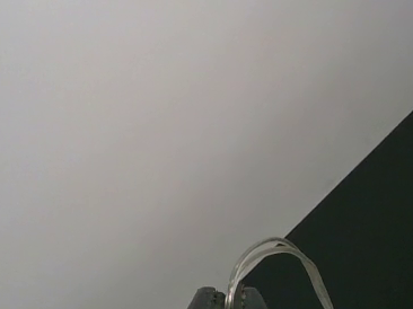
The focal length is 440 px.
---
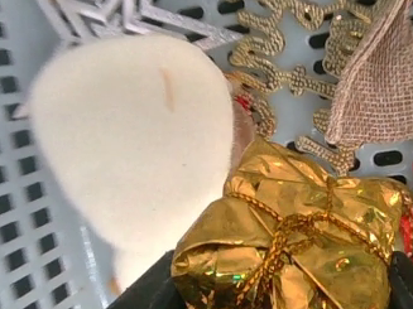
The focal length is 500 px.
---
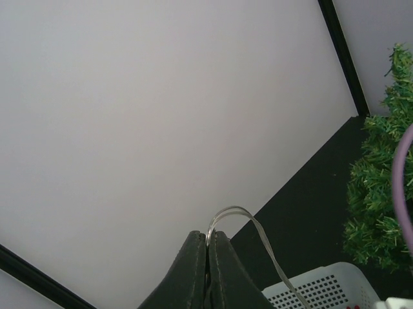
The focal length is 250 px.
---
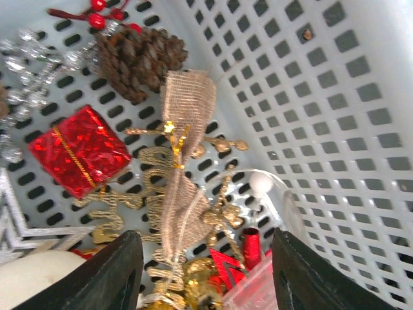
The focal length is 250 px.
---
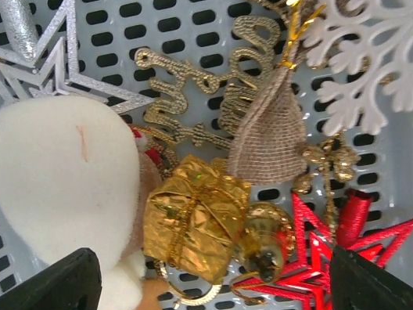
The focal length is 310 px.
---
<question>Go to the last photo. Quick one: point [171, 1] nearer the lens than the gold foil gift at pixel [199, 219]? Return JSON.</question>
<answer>{"answer": false}</answer>
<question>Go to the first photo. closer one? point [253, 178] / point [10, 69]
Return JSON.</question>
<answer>{"answer": "point [10, 69]"}</answer>
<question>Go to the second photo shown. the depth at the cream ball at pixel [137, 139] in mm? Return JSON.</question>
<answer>{"answer_mm": 166}</answer>
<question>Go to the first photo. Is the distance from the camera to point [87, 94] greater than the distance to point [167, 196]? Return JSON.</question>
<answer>{"answer": false}</answer>
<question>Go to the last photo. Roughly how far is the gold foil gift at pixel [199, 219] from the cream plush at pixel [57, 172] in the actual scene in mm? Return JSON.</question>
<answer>{"answer_mm": 58}</answer>
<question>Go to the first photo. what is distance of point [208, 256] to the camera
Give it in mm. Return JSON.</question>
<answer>{"answer_mm": 814}</answer>
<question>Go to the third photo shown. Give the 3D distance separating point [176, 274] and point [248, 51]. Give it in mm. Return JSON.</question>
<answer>{"answer_mm": 822}</answer>
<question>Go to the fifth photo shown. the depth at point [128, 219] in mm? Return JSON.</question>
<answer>{"answer_mm": 119}</answer>
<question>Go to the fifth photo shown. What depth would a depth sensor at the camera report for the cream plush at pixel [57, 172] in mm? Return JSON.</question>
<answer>{"answer_mm": 119}</answer>
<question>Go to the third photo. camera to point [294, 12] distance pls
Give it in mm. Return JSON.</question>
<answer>{"answer_mm": 831}</answer>
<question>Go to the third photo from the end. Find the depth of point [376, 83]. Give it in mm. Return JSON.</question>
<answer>{"answer_mm": 940}</answer>
